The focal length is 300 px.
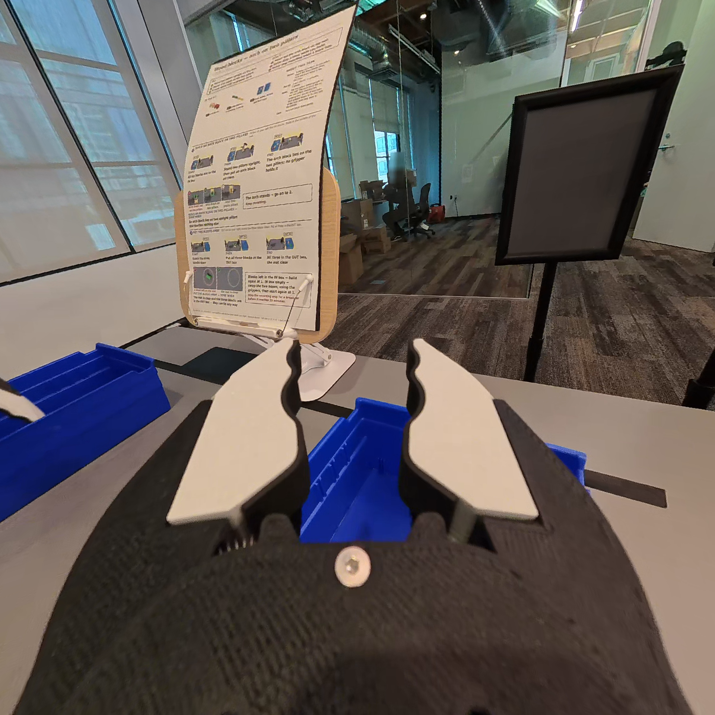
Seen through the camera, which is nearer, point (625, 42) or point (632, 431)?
point (632, 431)

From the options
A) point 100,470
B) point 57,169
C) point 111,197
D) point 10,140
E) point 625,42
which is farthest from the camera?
point 625,42

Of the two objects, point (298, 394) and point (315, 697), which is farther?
point (298, 394)

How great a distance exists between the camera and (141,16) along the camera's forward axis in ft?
8.250

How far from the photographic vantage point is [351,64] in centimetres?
499.1

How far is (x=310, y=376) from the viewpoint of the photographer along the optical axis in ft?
1.875

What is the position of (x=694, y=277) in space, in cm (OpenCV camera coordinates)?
(269.0, -63.8, 239.5)

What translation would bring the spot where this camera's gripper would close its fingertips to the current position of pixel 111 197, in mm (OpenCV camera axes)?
(-2120, -1368, 2438)

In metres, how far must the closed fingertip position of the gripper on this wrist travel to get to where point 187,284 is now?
0.512

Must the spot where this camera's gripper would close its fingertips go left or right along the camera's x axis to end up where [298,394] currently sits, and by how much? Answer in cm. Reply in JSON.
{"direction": "left", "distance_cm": 1.9}

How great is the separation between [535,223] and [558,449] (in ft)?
1.937

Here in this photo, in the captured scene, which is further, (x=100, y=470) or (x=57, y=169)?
(x=57, y=169)

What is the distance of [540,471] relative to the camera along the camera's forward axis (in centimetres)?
7.1

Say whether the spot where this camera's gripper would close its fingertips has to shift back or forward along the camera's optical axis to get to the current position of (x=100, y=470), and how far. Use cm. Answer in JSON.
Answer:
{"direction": "forward", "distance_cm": 29.5}

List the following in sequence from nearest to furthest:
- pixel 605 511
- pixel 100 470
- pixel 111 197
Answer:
pixel 605 511
pixel 100 470
pixel 111 197

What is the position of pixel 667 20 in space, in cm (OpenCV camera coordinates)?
(334.4, -363.8, 324.0)

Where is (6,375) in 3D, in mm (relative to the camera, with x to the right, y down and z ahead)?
(-2472, 124, 2110)

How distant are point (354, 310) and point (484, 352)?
1308 millimetres

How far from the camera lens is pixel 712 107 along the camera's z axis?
2623 mm

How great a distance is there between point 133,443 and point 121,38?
383.7cm

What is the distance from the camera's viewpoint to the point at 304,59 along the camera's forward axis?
411mm

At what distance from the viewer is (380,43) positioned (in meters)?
4.539

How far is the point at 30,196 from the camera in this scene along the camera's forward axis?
85.78 inches

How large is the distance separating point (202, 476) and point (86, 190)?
3.488 meters

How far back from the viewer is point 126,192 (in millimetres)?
2673

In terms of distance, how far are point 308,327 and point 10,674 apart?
1.363ft

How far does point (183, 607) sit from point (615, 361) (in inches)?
83.45
